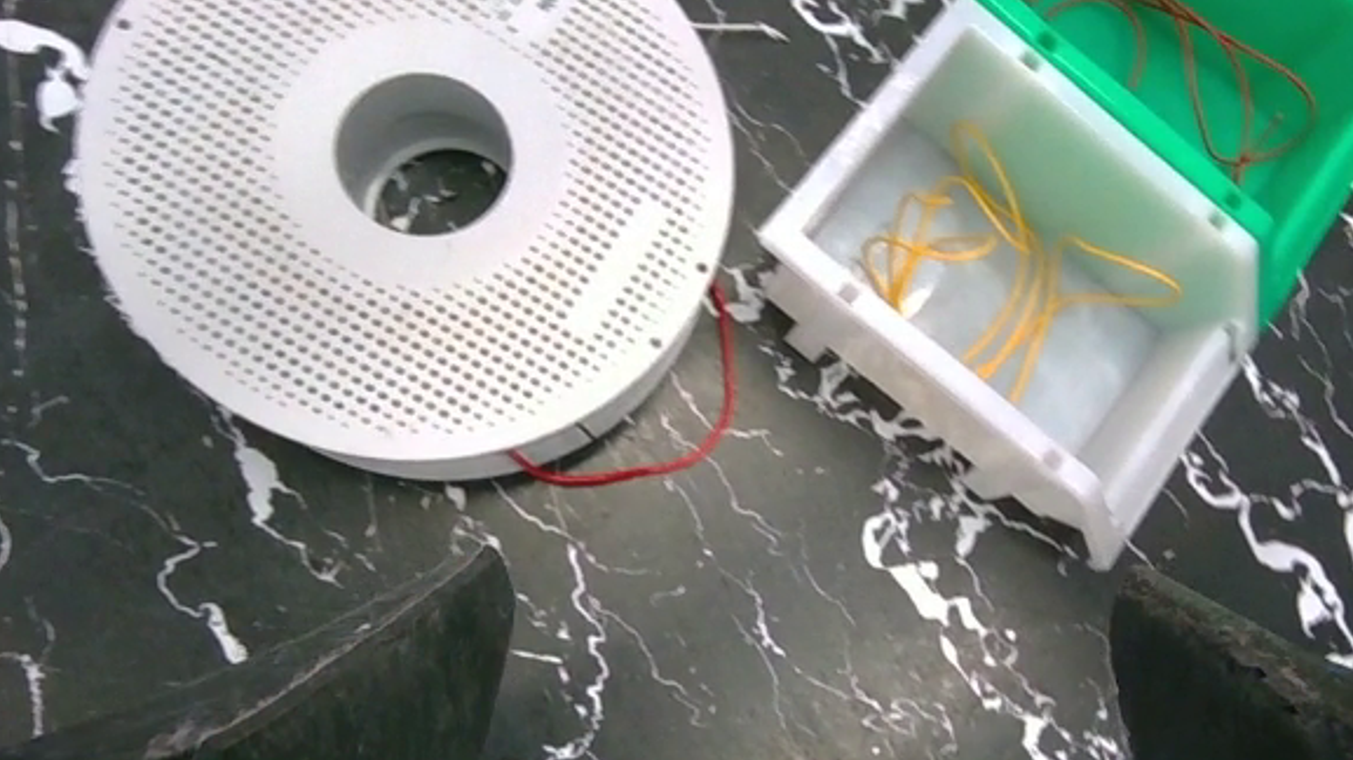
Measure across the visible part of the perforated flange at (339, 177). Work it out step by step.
Real size ≈ 19.7 cm
Edge pixels: (78, 177), (730, 177)
Size in pixels = 730 - 78 = 652 px
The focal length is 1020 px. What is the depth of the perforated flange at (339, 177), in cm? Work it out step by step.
Distance from the camera = focal length · real size / size in pixels = 1020 · 19.7 / 652 = 30.8 cm
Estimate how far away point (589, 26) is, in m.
0.339
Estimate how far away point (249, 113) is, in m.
0.313
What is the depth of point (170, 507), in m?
0.355
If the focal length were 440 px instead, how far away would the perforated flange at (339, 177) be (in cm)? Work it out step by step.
Distance from the camera = focal length · real size / size in pixels = 440 · 19.7 / 652 = 13.3 cm
